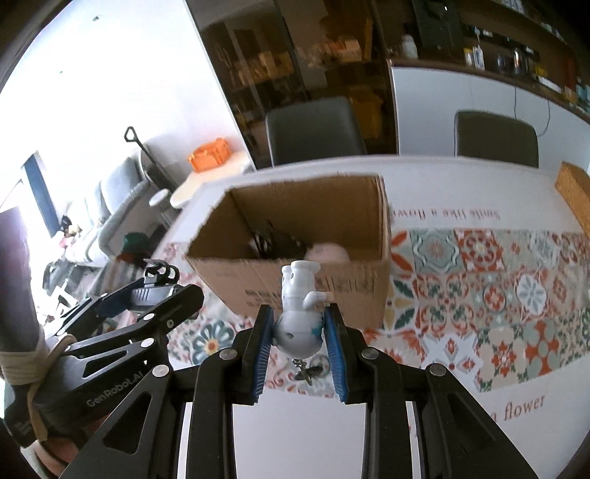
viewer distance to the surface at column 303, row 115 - 811 millimeters
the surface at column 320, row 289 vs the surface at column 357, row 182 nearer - The surface at column 320, row 289
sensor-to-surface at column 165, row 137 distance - 1556 millimeters
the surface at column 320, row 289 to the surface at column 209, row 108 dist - 1709 millimeters
